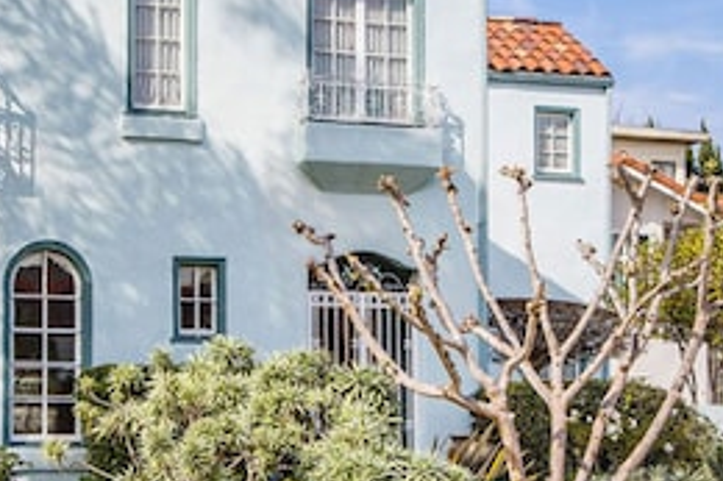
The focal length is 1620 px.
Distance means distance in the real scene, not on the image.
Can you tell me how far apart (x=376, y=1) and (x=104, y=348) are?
5.52 metres

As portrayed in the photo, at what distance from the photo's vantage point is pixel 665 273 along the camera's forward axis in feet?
38.9

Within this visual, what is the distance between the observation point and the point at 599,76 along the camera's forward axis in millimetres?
29229

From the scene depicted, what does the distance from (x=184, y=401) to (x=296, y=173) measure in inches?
379

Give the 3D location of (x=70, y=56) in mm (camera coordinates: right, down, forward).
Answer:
(-3351, -2120, 18461)

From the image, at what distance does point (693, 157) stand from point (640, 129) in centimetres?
168

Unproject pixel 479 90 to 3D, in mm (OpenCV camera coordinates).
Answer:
(1465, -1884, 20506)

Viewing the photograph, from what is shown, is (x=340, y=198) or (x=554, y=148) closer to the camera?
(x=340, y=198)

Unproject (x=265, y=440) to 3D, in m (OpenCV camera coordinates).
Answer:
(-0.58, 1.21, 9.88)

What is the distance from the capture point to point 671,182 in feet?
132

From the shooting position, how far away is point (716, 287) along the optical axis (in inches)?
1203

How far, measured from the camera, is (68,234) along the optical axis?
724 inches

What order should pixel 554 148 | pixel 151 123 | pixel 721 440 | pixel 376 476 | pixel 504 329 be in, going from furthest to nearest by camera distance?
pixel 554 148, pixel 151 123, pixel 721 440, pixel 504 329, pixel 376 476

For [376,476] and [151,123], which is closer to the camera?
[376,476]

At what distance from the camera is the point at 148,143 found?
18824 mm

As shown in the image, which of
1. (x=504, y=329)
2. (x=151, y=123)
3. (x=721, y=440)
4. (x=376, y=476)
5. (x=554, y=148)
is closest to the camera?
(x=376, y=476)

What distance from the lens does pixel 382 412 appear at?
10825 millimetres

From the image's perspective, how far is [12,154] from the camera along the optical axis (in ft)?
59.5

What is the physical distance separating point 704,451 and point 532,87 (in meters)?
15.6

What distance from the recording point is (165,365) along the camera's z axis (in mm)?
10636

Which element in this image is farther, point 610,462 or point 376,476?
point 610,462

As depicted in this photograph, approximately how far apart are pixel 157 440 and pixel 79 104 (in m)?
9.20

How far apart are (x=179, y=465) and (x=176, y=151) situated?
31.2 feet
